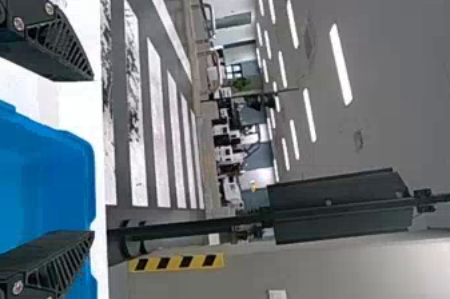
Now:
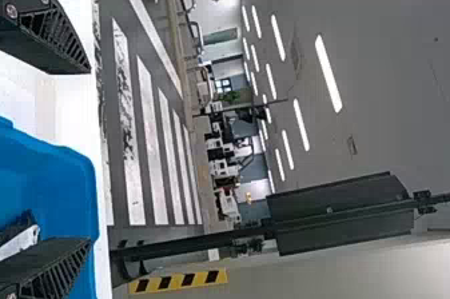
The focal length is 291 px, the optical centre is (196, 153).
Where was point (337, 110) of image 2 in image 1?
[346, 102]
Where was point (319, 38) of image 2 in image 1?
[334, 26]
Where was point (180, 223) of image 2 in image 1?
[183, 207]
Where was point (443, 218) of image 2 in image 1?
[443, 217]
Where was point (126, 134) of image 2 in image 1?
[132, 116]
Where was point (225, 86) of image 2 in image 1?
[235, 71]
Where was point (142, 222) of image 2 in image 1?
[144, 203]
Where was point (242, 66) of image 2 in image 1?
[254, 52]
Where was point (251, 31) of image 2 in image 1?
[266, 16]
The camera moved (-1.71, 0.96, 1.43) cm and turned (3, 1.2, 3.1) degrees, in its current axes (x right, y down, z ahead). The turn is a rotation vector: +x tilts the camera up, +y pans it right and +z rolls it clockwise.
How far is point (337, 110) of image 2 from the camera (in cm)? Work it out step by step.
In image 1: (346, 102)
Lens distortion: small
Without the rotation = (346, 102) rotated by (-3, -1.2, -3.1) degrees = (335, 110)
Disparity in x = 335 - 337 = -2 px, too small to triangulate
Depth by eye ~ 440.2 cm
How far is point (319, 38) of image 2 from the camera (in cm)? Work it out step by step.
In image 1: (334, 26)
Lens distortion: small
Without the rotation = (334, 26) rotated by (-3, -1.2, -3.1) degrees = (317, 38)
Disparity in x = 317 - 319 = -2 px, too small to triangulate
Depth by eye ~ 450.0 cm
